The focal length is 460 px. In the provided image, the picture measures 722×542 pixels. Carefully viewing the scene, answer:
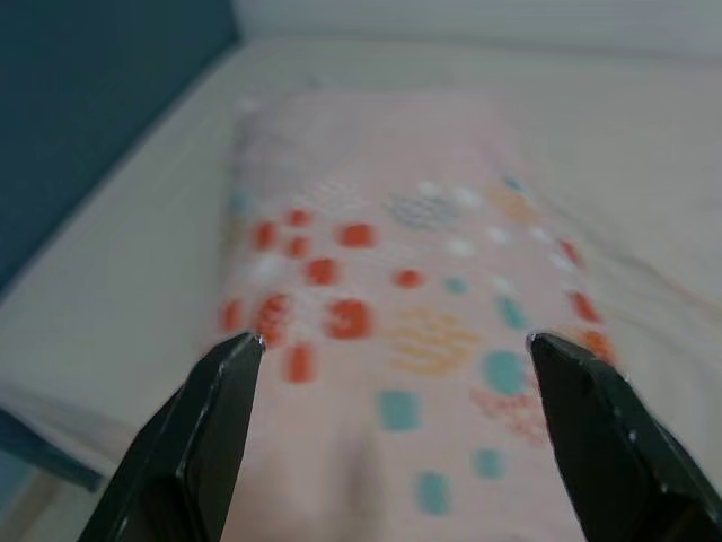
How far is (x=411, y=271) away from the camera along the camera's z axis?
0.345m

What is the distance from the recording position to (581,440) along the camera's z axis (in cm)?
8.7

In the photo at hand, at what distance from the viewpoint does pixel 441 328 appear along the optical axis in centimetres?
31.3

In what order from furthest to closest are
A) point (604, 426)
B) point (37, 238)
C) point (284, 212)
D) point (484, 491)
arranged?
point (37, 238)
point (284, 212)
point (484, 491)
point (604, 426)

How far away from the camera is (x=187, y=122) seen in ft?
2.640

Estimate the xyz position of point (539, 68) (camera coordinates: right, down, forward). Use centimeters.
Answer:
(32.3, -37.1, 84.3)

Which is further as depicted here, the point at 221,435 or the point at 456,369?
the point at 456,369

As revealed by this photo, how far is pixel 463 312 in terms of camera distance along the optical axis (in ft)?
1.054

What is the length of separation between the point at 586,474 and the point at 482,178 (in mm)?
387

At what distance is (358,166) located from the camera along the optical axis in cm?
44.0

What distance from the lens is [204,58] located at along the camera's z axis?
2.910 feet

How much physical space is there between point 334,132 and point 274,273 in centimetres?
20.2

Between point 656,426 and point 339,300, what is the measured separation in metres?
0.265

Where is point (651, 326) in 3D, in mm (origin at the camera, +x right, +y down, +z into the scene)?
(300, 59, 479)

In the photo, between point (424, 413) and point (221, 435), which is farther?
point (424, 413)

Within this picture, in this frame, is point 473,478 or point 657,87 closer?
point 473,478

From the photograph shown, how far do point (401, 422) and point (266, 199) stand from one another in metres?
0.249

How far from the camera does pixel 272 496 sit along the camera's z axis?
276 mm

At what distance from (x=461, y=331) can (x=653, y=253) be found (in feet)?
1.201

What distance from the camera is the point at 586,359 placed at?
92 mm

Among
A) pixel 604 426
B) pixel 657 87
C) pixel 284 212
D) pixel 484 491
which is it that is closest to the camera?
pixel 604 426

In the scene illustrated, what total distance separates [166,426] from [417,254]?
29.4 cm

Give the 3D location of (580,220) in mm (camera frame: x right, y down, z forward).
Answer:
(274, -63, 581)
